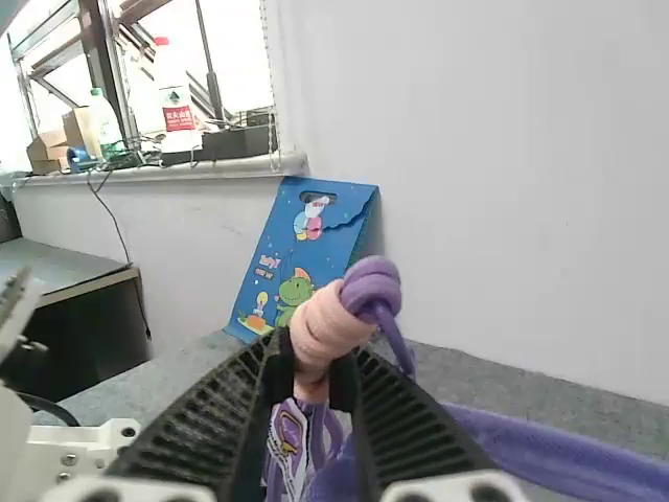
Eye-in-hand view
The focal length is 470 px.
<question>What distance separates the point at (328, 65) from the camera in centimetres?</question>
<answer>Approximately 65.9cm.</answer>
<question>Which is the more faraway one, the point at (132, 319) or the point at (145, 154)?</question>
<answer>The point at (132, 319), it's more distant.</answer>
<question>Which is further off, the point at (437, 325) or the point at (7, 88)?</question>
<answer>The point at (7, 88) is the more distant one.</answer>
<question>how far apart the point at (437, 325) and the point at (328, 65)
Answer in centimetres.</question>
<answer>Just about 38.9cm.</answer>
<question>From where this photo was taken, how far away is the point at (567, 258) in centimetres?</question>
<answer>Estimated at 49.4cm.</answer>
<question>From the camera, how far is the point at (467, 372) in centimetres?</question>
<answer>56.8cm, roughly.</answer>
